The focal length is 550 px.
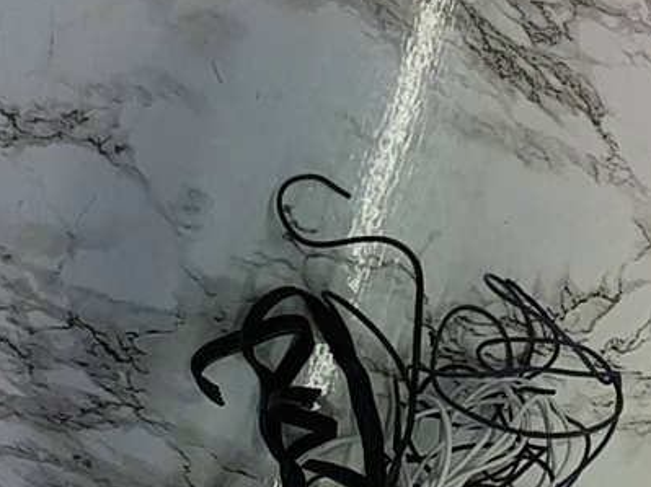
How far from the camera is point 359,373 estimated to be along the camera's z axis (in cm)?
19.9

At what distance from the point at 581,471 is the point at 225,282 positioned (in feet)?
0.600

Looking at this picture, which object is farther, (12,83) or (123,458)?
(123,458)

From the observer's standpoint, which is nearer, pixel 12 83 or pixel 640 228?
pixel 12 83

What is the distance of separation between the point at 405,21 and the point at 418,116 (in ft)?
0.120

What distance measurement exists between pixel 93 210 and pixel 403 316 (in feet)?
0.402

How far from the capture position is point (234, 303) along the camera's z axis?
0.200m

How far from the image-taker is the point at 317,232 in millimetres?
200

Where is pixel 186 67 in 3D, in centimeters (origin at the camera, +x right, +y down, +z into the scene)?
(-5.1, -6.3, 18.8)

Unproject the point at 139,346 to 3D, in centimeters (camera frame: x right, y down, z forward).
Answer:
(-7.1, 3.8, 19.9)

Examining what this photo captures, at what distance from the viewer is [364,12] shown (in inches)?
7.54

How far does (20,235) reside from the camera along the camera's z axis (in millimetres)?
190

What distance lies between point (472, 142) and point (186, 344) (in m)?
0.131

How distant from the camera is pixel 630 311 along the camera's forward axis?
0.217 metres

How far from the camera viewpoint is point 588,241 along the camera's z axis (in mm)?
211

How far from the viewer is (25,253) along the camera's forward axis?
190 millimetres
